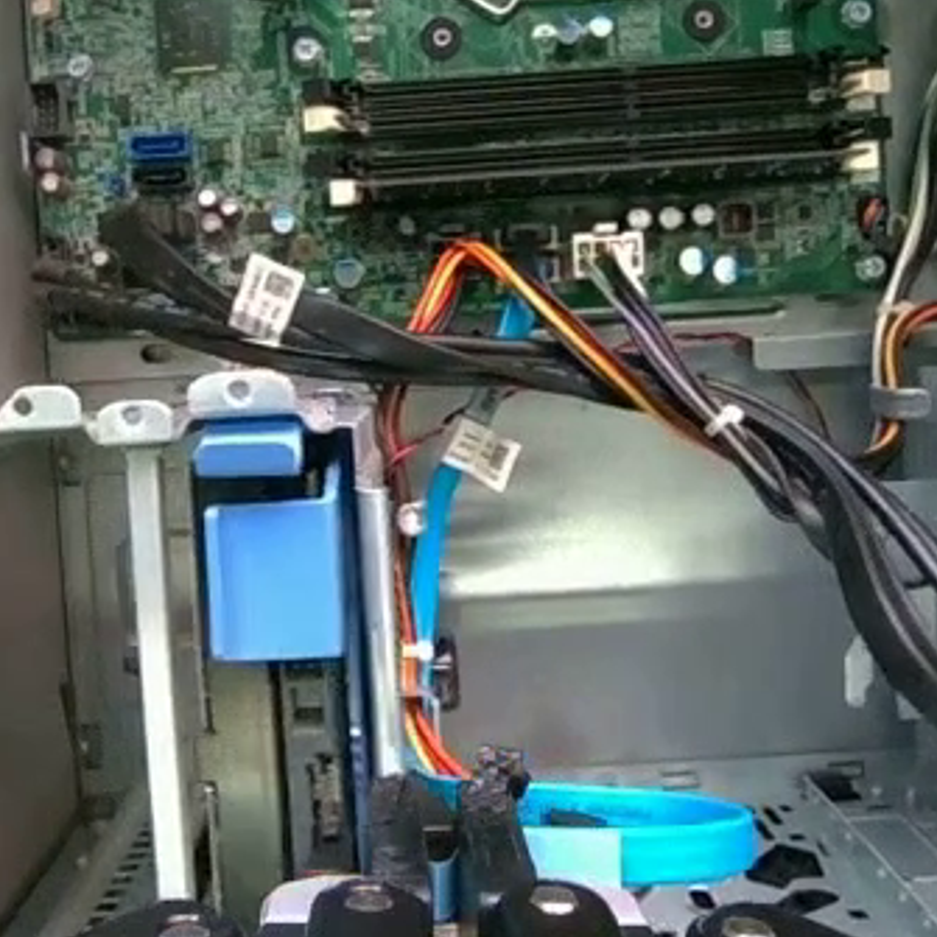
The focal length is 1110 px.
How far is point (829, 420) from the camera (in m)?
0.330
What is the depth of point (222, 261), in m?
0.321
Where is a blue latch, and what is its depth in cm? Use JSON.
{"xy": [275, 552], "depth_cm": 18.4}
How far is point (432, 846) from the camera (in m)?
0.148
